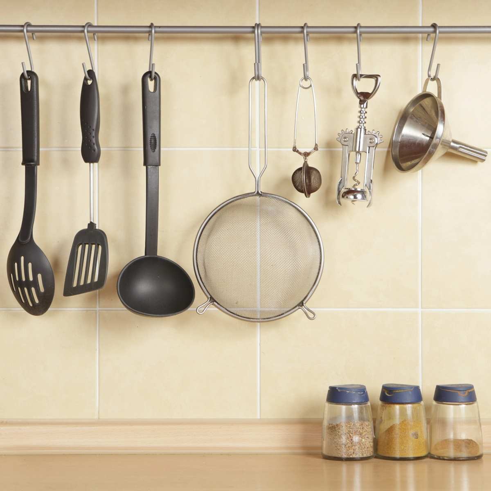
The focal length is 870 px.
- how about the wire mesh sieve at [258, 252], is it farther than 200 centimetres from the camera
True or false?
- False.
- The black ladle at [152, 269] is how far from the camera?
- Estimated at 109.5 centimetres.
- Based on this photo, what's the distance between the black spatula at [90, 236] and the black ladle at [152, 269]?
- approx 8.9 centimetres
